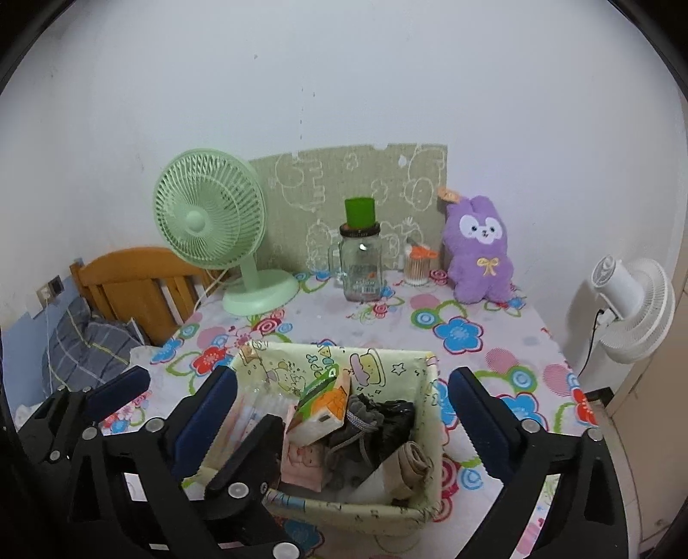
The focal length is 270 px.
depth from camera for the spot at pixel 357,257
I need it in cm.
Roughly 45.3 cm.

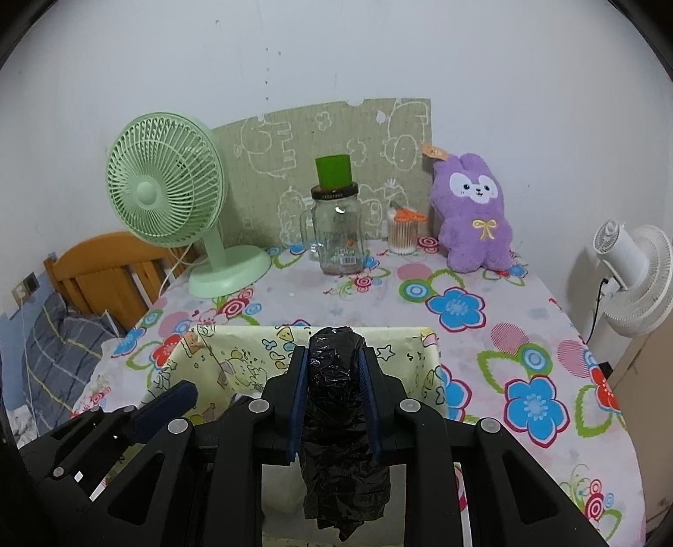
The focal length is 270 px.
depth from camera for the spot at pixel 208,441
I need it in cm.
Roughly 6.1 cm.

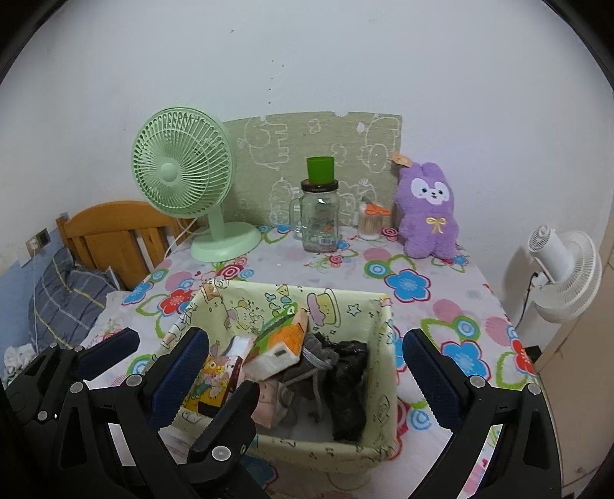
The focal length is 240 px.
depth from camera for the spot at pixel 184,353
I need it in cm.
Roughly 8.4 cm.

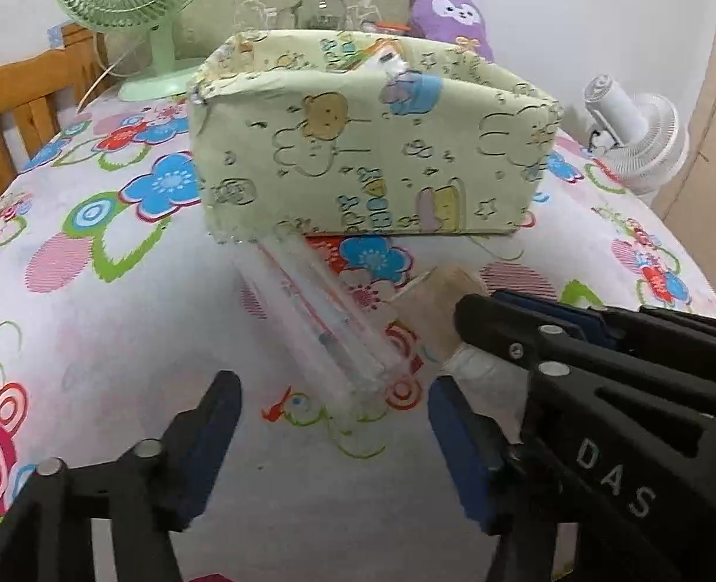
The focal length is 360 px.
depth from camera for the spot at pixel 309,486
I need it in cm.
Roughly 12.0 cm.

